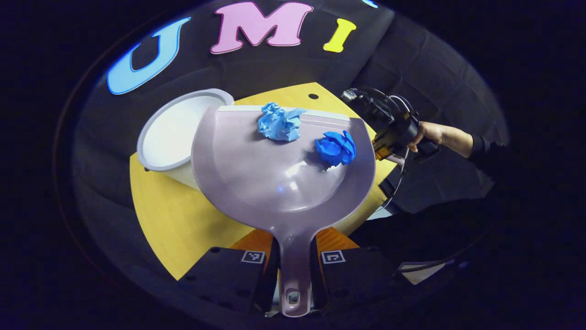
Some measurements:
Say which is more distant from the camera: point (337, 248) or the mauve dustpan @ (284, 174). The mauve dustpan @ (284, 174).
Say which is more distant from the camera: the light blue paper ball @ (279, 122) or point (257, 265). The light blue paper ball @ (279, 122).
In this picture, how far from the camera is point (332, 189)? 0.165 meters.
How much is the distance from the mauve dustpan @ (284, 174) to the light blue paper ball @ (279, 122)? 0.067 meters.
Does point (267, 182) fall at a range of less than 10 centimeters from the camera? Nope.
